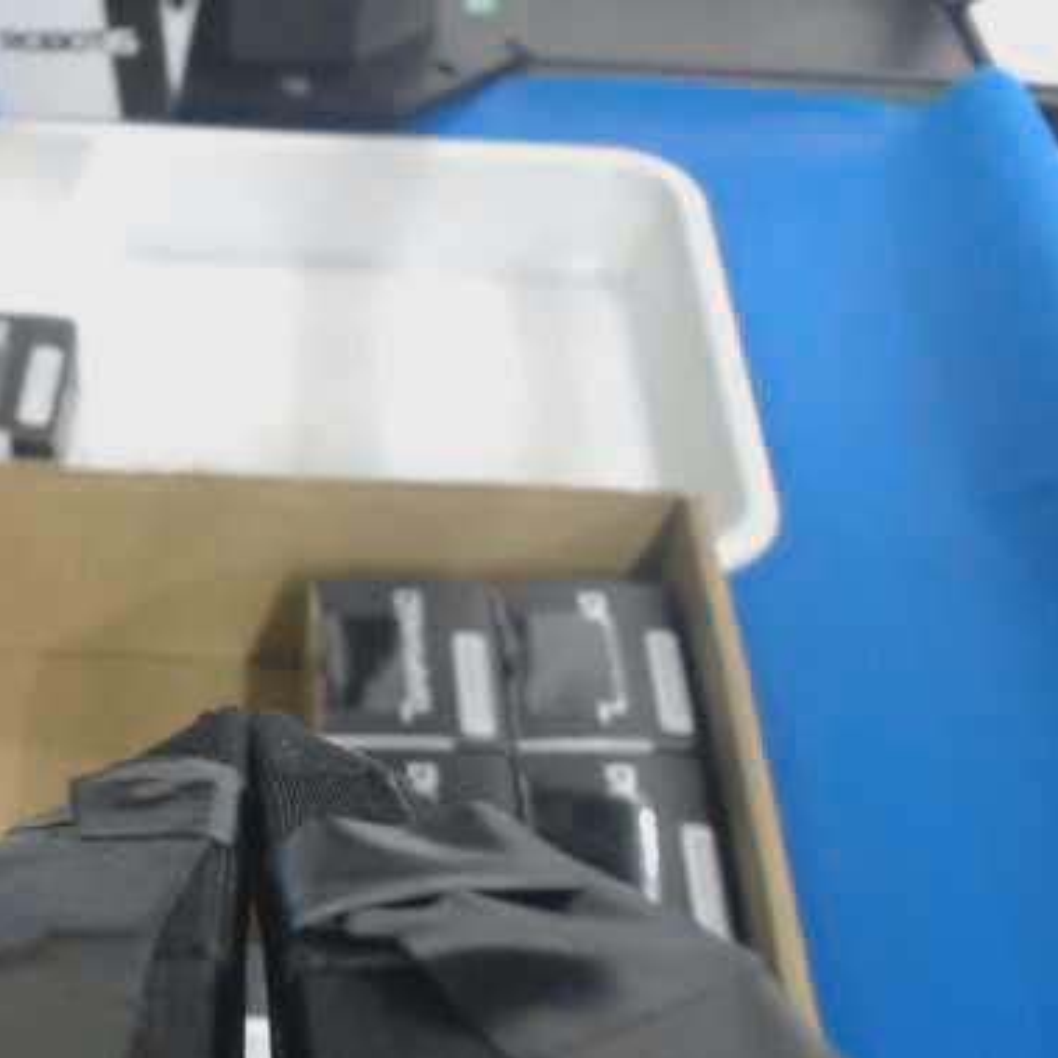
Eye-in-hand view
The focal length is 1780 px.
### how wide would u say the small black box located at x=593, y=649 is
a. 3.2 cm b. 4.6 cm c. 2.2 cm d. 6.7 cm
b. 4.6 cm

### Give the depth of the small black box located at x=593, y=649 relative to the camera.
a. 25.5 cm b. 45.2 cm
b. 45.2 cm

